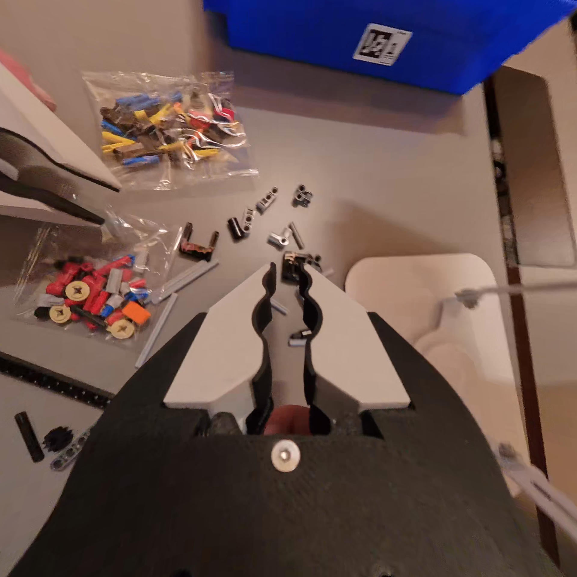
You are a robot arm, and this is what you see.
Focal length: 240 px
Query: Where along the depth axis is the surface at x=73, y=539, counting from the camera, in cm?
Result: 3.9
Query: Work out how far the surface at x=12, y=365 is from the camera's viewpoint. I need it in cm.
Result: 14.7
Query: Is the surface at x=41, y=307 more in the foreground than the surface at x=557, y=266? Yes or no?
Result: Yes
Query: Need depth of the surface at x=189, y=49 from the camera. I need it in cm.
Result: 20.8
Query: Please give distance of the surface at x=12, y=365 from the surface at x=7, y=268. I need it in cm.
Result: 6.3
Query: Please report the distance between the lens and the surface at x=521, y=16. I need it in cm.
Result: 19.6
